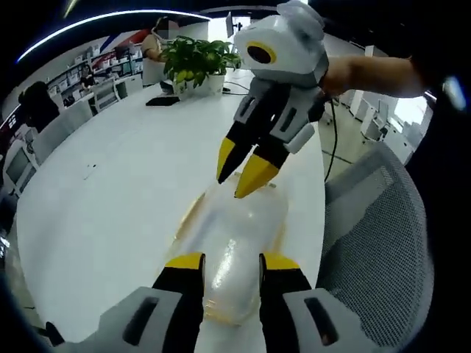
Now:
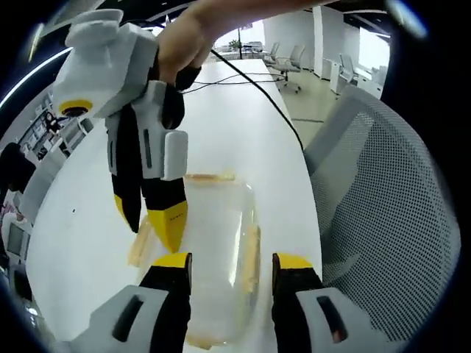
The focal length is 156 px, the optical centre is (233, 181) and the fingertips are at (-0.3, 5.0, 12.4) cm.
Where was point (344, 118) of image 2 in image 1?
[368, 166]
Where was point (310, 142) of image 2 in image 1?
[334, 177]
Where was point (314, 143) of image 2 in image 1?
[337, 179]
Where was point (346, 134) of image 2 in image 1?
[365, 181]
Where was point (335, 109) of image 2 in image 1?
[364, 157]
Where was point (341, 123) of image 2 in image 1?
[364, 170]
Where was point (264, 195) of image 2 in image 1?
[294, 212]
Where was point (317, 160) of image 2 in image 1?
[335, 194]
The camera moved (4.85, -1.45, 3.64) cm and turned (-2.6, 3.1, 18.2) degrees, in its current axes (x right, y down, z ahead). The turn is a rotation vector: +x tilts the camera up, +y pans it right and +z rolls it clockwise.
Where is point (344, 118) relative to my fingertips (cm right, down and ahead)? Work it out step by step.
Match in image 1: (368, 166)
Lens distortion: too large to triangulate
Estimated depth ≈ 19.1 cm
Right of the camera ≈ 18.1 cm
Down from the camera ≈ -10.5 cm
From the fingertips = (right, down, depth) - fingertips = (18.1, -10.5, 19.1) - (-0.3, 5.0, 12.4) = (18.4, -15.5, 6.7) cm
Between the fingers? no
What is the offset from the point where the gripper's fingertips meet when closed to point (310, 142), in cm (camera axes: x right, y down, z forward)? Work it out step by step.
Match in image 1: (334, 177)
Lens distortion: too large to triangulate
Estimated depth ≈ 27.8 cm
Right of the camera ≈ 15.4 cm
Down from the camera ≈ -7.9 cm
From the fingertips = (right, down, depth) - fingertips = (15.4, -7.9, 27.8) - (-0.3, 5.0, 12.4) = (15.7, -12.9, 15.4) cm
Between the fingers? no
